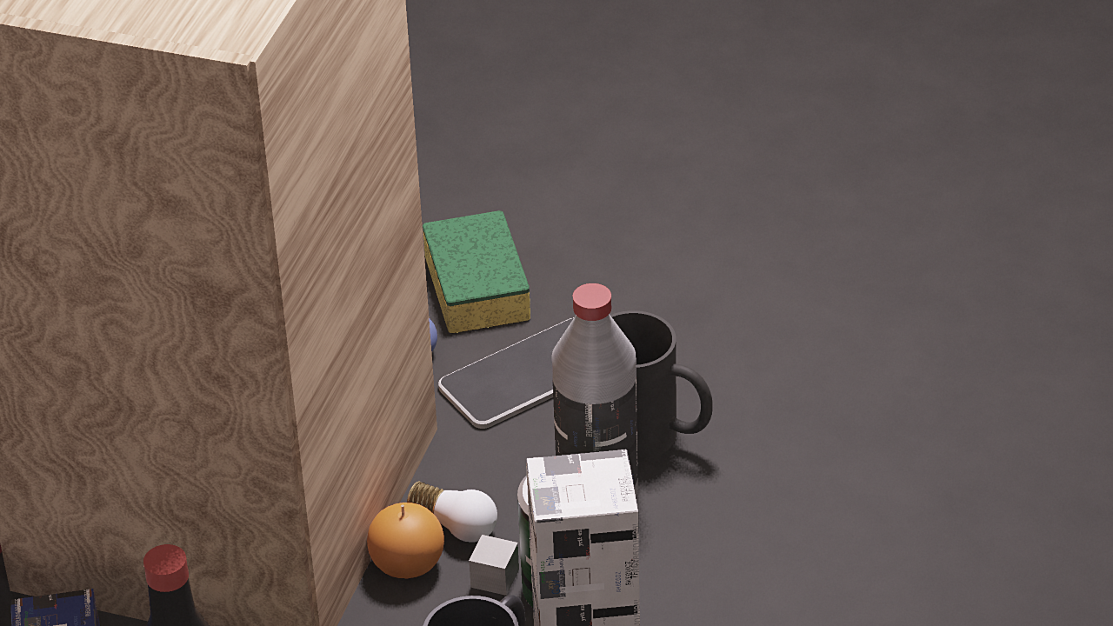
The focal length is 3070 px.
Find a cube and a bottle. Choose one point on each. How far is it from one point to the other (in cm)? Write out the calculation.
Cube: at (494, 564), depth ≈ 242.0 cm
Bottle: at (595, 382), depth ≈ 240.6 cm
Difference in the image plane ≈ 16.4 cm
Depth difference = 242.0 - 240.6 = 1.4 cm
Straight-line distance = √(difference in the image plane² + depth difference²) = √(16.4² + 1.4²) = 16.5 cm
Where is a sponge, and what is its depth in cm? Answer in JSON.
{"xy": [476, 271], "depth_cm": 268.3}
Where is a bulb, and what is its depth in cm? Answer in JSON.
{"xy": [457, 509], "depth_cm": 245.8}
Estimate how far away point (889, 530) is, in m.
2.479
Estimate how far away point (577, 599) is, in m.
2.258
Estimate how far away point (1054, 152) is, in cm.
284.9
